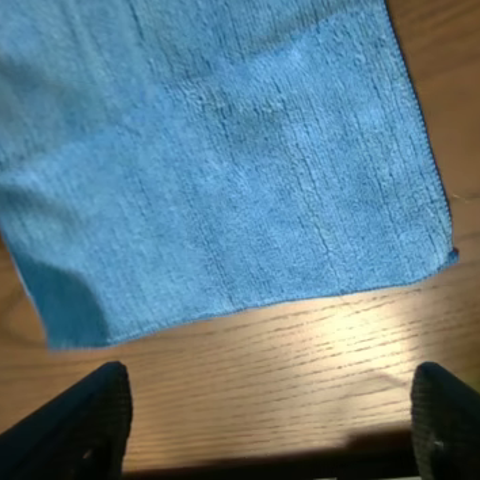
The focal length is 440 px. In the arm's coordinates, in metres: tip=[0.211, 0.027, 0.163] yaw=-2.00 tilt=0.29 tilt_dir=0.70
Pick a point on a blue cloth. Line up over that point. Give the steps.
Blue cloth: at (190, 129)
Going straight down, the gripper lands at: (346, 207)
Gap right in the image ≈ -0.097 m
Gap up in the image ≈ 0.043 m
Image right, in the arm's axes = (cos(yaw), sin(yaw)) = (cos(-2.00), sin(-2.00)) = (-0.416, -0.909)
Image up, in the arm's axes = (-sin(yaw), cos(yaw)) = (0.909, -0.416)
Move = gap right × image right + gap up × image up = -0.097 × (-0.416, -0.909) + 0.043 × (0.909, -0.416) = (0.079, 0.070) m
Target = tip + move = (0.211, 0.027) + (0.079, 0.070) = (0.290, 0.097) m
Length of the move = √(0.079² + 0.070²) = 0.106 m
Lined up before the move (within 0.02 m)? 0.106 ≥ 0.02, so no
